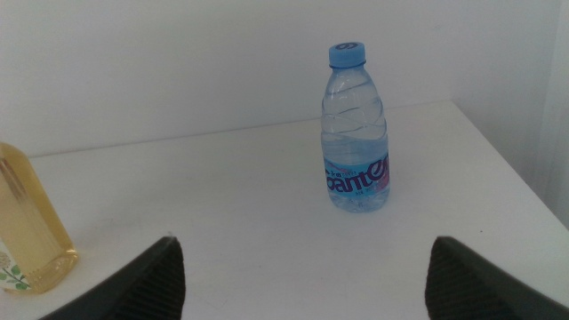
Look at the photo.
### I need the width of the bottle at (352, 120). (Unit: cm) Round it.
~6 centimeters

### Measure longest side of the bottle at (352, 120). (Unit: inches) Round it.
~7 inches

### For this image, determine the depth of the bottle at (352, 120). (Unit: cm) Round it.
~37 centimeters

